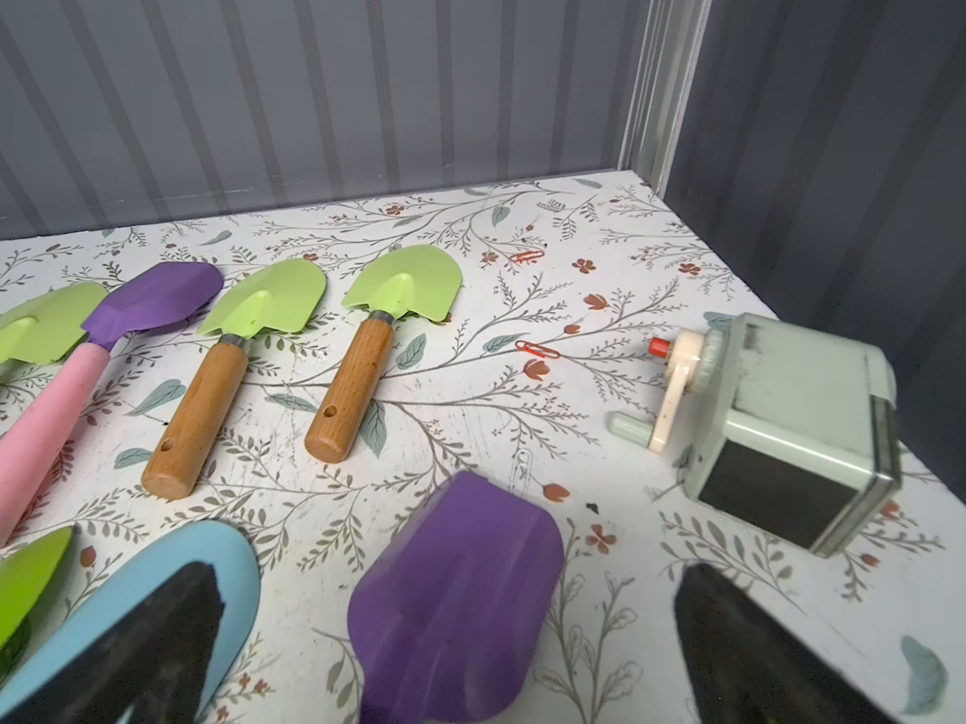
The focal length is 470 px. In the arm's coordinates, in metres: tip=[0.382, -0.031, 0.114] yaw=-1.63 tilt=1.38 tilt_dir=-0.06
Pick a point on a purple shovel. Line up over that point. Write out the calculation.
Purple shovel: at (447, 610)
Spot straight below the gripper: (460, 720)
Error right in the image ≈ -0.004 m
Error up in the image ≈ 0.028 m
Image right, in the arm's axes = (cos(yaw), sin(yaw)) = (cos(-1.63), sin(-1.63)) = (-0.059, -0.998)
Image up, in the arm's axes = (-sin(yaw), cos(yaw)) = (0.998, -0.059)
Move = error right · image right + error up · image up = -0.004 · (-0.059, -0.998) + 0.028 · (0.998, -0.059) = (0.028, 0.002) m
Goal = tip + move = (0.382, -0.031) + (0.028, 0.002) = (0.410, -0.029) m
Distance to move = √(0.028² + 0.002²) = 0.028 m
Already lined up (within 0.02 m)? 0.028 ≥ 0.02, so no
